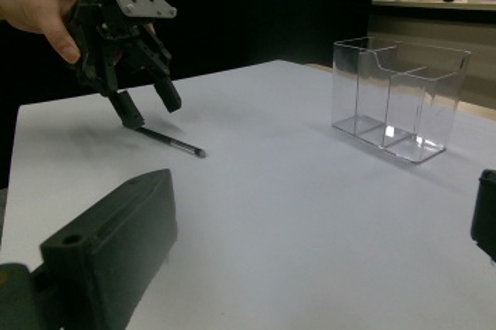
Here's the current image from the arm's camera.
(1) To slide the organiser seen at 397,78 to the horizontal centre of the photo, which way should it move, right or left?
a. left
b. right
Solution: a
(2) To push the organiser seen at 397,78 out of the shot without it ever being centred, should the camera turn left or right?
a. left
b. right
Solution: a
